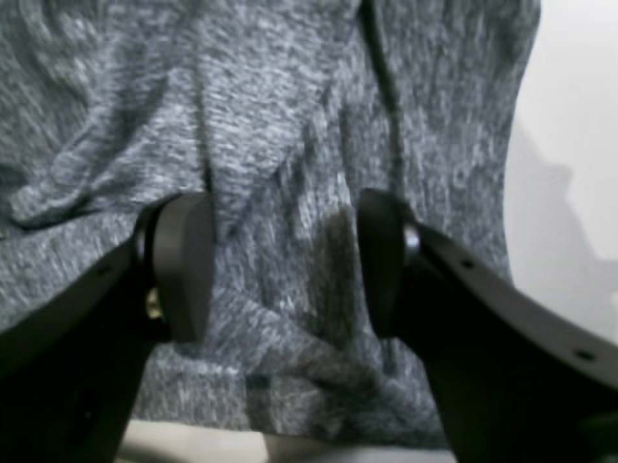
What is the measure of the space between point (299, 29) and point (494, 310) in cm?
10.7

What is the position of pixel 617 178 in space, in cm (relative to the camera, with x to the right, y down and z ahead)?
(10.6, -1.8, 12.9)

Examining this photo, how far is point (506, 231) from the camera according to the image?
0.135 meters

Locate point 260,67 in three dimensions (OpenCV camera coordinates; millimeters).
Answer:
(-18, -58, 125)

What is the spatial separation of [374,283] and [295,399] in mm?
80

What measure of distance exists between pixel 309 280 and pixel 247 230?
3.2cm

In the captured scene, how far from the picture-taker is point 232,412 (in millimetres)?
155

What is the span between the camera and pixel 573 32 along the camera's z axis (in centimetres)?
11.8

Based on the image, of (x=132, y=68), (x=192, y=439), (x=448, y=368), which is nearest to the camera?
(x=448, y=368)

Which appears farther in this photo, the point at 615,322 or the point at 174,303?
the point at 615,322

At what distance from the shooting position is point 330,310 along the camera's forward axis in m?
0.142

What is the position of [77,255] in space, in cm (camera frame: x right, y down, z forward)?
(-8.7, 0.9, 12.5)

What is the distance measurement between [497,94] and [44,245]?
17.4cm

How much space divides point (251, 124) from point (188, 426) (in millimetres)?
141

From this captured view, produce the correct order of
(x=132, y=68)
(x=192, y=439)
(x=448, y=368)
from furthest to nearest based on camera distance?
(x=192, y=439) > (x=132, y=68) > (x=448, y=368)

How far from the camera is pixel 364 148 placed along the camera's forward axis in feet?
0.428

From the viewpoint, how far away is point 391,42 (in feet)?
0.395

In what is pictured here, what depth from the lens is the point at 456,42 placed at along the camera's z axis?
12.0cm

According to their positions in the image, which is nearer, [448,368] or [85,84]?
[448,368]

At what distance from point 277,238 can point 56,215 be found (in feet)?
0.281

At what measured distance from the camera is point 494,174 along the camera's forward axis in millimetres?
128

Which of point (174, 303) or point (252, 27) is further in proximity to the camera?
point (252, 27)

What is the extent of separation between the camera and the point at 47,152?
0.130m
